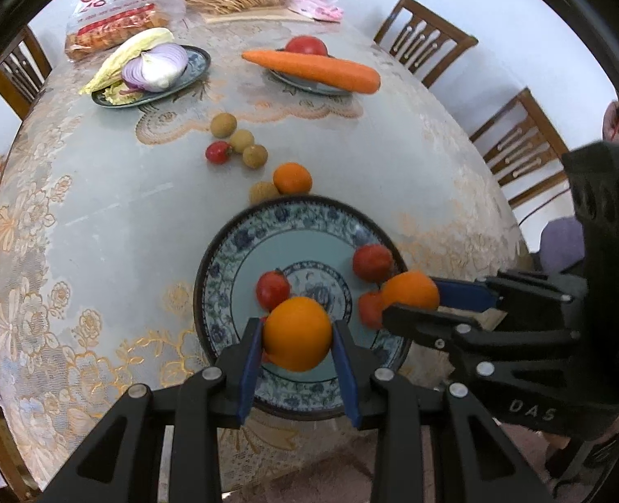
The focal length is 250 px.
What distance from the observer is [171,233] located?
0.610ft

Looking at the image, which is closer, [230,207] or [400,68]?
[230,207]

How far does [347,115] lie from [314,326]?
0.296m

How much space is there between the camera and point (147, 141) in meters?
0.209

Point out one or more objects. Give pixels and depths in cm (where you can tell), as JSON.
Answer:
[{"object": "carrot", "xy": [314, 70], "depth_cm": 26.0}, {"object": "orange", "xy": [297, 343], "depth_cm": 10.4}, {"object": "blue-patterned plate", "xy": [223, 277], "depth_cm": 17.6}, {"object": "cherry tomato", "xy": [218, 152], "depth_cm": 20.6}, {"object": "bread bag", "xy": [116, 23]}]

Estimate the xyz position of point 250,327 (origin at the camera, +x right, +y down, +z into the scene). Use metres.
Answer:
(-0.026, 0.034, 0.106)

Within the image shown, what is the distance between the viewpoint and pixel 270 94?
28.0 cm

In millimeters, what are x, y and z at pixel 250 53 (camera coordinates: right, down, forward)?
(-73, -264, 249)

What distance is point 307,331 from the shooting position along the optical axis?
106 mm

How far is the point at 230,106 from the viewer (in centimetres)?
25.4

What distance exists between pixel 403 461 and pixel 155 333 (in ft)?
0.593

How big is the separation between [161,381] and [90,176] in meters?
0.215

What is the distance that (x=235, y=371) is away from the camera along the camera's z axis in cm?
7.7

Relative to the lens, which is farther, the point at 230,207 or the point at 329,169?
the point at 329,169

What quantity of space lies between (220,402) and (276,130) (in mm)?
265

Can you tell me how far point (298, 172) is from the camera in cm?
20.8

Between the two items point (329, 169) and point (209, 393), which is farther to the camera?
point (329, 169)

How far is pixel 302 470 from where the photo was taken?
146mm
